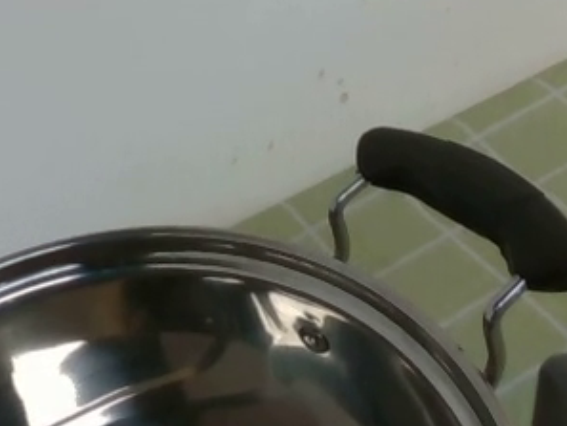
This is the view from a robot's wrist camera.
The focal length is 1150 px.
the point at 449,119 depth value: 0.549 m
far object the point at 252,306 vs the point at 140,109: the point at 140,109
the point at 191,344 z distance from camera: 0.404 m
